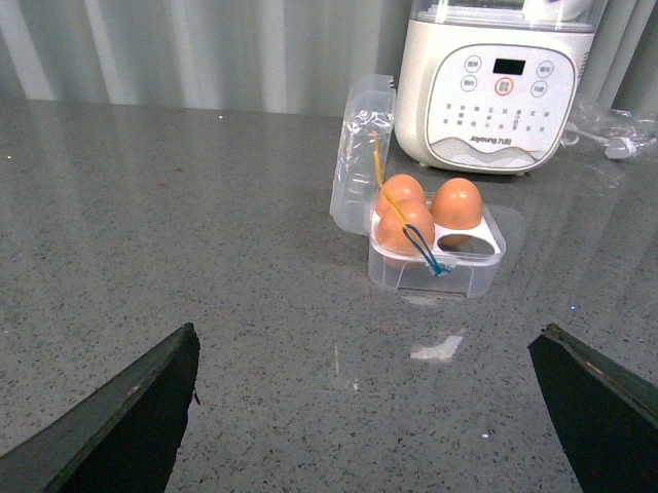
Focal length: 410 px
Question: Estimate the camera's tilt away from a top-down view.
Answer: 58 deg

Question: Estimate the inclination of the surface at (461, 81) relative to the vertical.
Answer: 4 deg

